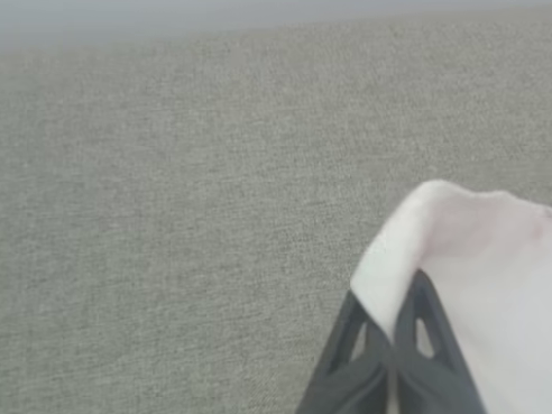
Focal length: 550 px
How far off is point column 144, row 229 from point column 402, row 115 in inches? A rough figure will do. Just the number.
5
Could you estimate how far point column 85, row 378 is from the camera in inches? A rough figure will do. Just the number.
8
Which is closer to the camera if you compare point column 337, row 1 and point column 304, row 168?
point column 304, row 168
is the camera less than 20 inches away from point column 402, row 115
Yes
